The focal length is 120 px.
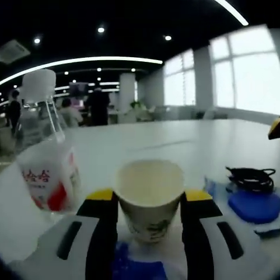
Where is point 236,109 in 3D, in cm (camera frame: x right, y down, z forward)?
(195.1, -60.8, 191.8)

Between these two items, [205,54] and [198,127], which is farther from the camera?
[205,54]

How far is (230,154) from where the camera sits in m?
0.311

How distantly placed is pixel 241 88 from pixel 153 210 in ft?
9.080

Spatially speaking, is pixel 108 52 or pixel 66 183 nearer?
pixel 66 183

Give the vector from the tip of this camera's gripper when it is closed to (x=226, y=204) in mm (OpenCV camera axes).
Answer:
(119, 49, 5)

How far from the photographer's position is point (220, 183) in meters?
0.178

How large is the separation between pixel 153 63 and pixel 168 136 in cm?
527.1

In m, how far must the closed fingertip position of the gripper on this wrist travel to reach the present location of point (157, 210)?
0.049

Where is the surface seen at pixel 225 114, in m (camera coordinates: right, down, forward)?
(1.833, -0.542, 2.168)

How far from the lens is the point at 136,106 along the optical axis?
3382mm

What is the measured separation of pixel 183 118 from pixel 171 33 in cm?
250.4

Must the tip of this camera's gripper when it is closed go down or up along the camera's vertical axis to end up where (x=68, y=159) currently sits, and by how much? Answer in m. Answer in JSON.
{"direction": "up", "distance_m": 0.031}

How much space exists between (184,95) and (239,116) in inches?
74.93

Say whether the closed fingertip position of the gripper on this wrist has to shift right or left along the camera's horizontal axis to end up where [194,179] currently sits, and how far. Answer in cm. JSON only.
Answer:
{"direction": "right", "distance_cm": 10.1}

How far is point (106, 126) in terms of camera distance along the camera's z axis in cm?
90.7

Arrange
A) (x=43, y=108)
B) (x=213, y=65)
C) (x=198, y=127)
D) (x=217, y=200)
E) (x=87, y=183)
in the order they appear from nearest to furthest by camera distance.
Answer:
(x=43, y=108), (x=217, y=200), (x=87, y=183), (x=198, y=127), (x=213, y=65)

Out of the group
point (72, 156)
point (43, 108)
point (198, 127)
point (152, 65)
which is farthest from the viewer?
point (152, 65)

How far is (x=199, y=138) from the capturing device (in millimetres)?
500

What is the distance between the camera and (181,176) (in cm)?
10.1

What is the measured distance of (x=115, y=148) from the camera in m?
0.419

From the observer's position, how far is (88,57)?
2.948 m

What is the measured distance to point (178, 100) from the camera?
12.283ft

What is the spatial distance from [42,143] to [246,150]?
0.513m

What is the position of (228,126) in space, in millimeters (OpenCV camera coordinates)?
(732, -110, 828)

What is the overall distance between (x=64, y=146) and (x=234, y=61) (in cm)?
302.8

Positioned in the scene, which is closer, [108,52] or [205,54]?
[205,54]
